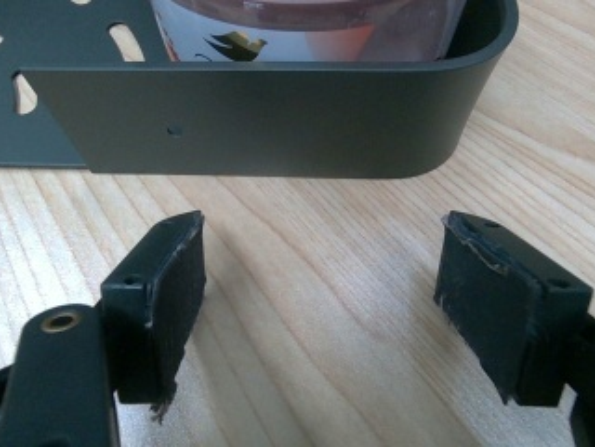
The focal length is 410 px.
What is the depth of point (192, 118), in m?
0.106
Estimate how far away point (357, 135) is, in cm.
10.9
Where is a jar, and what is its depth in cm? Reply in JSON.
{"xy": [214, 30], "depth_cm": 9.3}
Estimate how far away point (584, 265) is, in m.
0.109
